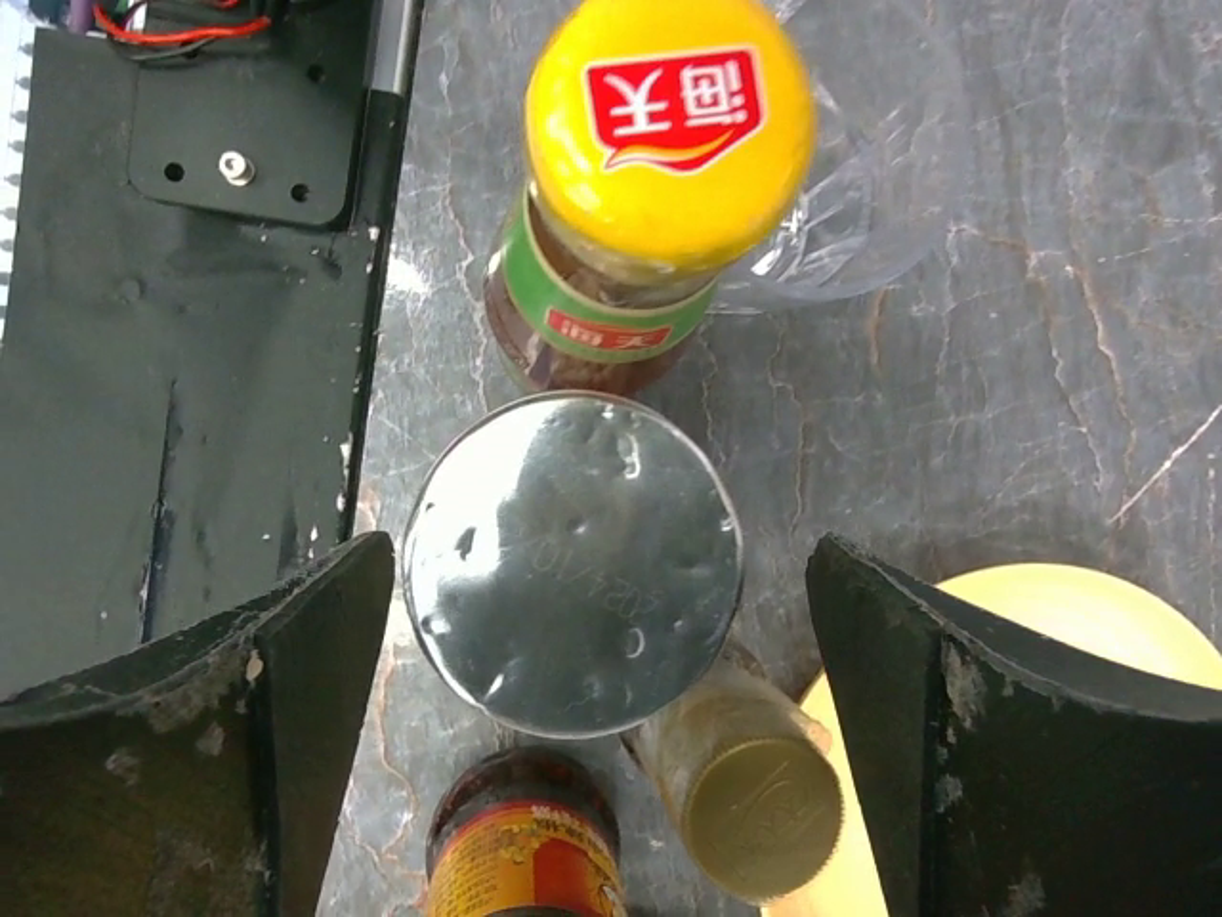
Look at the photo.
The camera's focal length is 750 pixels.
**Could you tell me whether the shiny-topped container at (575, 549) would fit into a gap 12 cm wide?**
yes

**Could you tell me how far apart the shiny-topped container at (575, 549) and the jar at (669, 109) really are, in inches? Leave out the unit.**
2.6

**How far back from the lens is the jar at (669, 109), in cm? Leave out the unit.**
8.1

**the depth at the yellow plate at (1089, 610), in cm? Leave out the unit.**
27.7

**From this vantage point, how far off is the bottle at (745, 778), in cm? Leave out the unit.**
12.6

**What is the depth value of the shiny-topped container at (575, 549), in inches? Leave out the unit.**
4.7

